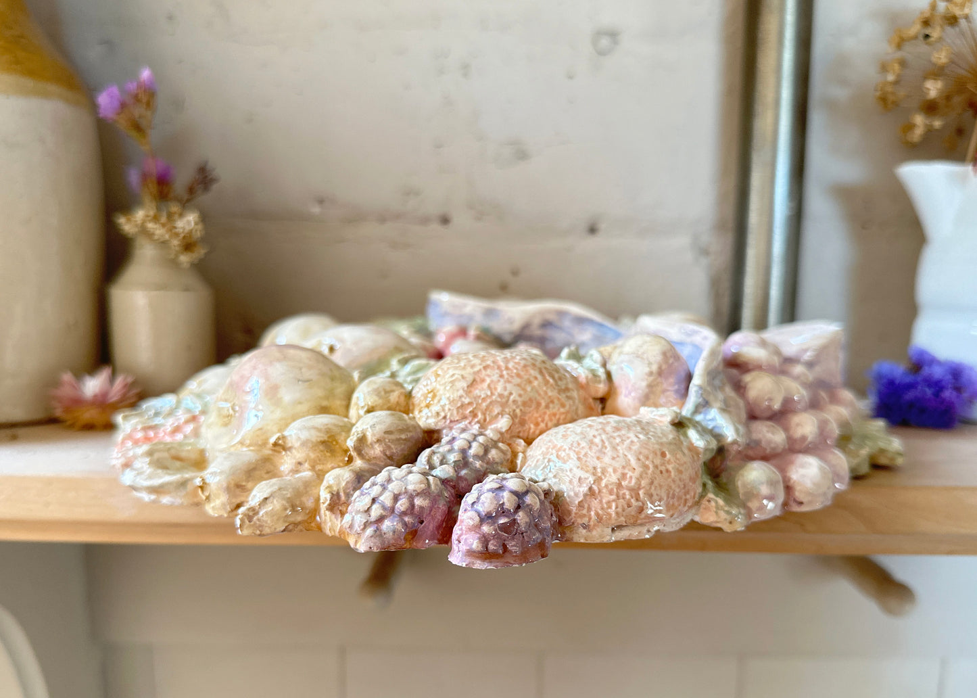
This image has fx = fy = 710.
how big is the dried flower head at pixel 155,175 lengthwise Answer: About 0.108 meters.
I need the actual distance from the dried flower head at pixel 155,175 to the small beige vase at pixel 159,318, not the on-screen one. Answer: About 0.083 meters.
Whats the length of the small beige vase at pixel 159,318 Answer: About 0.086 meters.
Planning a pinch grasp: is the dried flower head at pixel 155,175 narrower than the 0.02 meters finger gap? Answer: No.
Please check if the purple glazed fruit at pixel 503,524's width goes beyond 0.02 meters. Answer: Yes.
